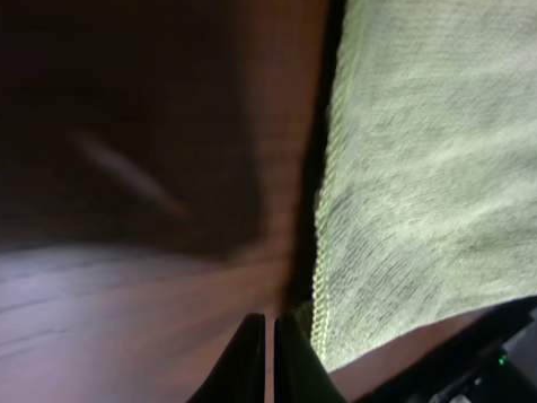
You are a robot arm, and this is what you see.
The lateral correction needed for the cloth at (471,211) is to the right.
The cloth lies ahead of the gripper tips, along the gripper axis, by 2.7 inches.
